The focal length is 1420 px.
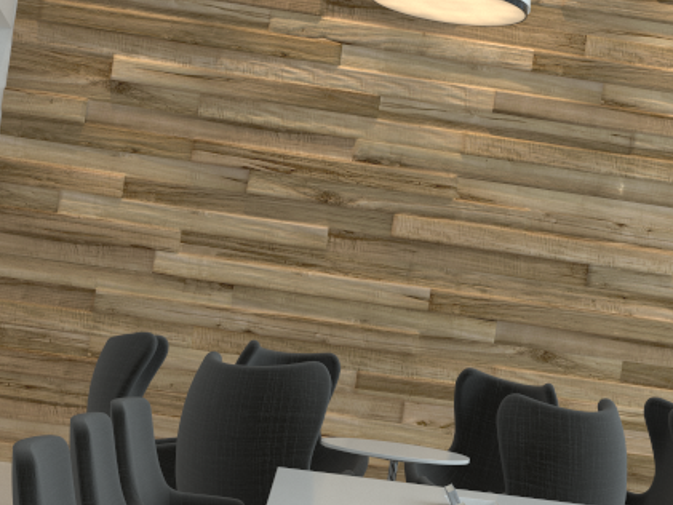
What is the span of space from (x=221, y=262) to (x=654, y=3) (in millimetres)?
3728

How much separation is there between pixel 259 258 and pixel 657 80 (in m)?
3.22

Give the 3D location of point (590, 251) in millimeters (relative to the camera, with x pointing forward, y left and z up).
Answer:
(10370, -1877, 9)

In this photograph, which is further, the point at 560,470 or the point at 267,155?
the point at 267,155

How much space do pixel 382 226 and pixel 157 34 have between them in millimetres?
2129

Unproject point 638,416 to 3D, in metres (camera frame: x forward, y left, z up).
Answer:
(10.32, -2.24, -1.21)

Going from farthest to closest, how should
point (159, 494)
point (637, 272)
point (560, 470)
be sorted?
1. point (637, 272)
2. point (560, 470)
3. point (159, 494)

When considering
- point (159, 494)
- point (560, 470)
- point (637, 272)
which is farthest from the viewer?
point (637, 272)

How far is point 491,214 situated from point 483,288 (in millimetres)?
545

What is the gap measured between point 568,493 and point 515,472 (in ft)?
0.81

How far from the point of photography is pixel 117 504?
448 centimetres

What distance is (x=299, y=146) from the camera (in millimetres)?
10515

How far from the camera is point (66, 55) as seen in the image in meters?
10.6

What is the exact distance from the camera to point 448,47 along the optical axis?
10485 millimetres

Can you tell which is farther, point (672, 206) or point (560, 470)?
point (672, 206)

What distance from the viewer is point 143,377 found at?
784 centimetres

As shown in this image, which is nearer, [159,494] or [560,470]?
[159,494]

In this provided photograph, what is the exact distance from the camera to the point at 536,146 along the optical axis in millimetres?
10422

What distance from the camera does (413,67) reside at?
1051 centimetres

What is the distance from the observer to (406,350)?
409 inches

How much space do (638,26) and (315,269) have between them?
3003mm

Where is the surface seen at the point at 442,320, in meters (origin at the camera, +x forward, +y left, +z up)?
(10.42, -0.78, -0.50)

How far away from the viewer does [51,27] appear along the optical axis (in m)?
10.6
